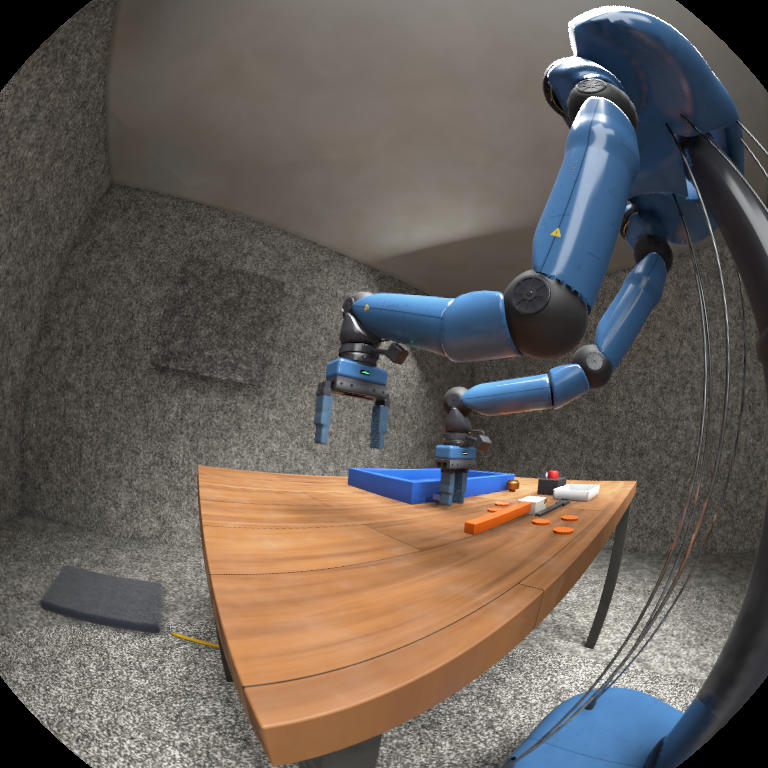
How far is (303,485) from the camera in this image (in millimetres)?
759

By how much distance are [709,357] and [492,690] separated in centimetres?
121.6

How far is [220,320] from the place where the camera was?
179.2cm

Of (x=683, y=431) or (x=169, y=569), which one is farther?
(x=683, y=431)

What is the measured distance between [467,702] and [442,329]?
1.200 m

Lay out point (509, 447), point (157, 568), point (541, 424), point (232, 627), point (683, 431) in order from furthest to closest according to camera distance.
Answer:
point (509, 447), point (541, 424), point (683, 431), point (157, 568), point (232, 627)

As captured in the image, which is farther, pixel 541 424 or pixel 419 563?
pixel 541 424

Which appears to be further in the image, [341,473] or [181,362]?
[341,473]

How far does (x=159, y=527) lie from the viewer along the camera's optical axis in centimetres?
142.9

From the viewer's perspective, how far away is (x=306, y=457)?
220.6cm

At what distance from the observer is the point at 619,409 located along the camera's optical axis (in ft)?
6.665

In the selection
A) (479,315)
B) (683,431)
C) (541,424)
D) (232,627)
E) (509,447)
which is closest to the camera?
(232,627)

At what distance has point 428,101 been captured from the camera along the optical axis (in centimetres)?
105.4

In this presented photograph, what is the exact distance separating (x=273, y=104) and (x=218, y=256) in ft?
4.139

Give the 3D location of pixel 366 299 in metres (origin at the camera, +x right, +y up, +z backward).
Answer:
(-0.028, 0.135, -0.450)

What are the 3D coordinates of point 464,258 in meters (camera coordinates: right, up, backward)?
(0.773, 1.205, -2.543)

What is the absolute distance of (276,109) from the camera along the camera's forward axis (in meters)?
1.090

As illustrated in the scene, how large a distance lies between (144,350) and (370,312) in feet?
6.536

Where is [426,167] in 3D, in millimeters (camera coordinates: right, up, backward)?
(285, 1453, -1562)

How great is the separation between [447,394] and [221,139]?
214.6 centimetres

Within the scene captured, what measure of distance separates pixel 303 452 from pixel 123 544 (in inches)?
62.84

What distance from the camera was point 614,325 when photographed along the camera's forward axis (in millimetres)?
461

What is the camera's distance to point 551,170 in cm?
134.7
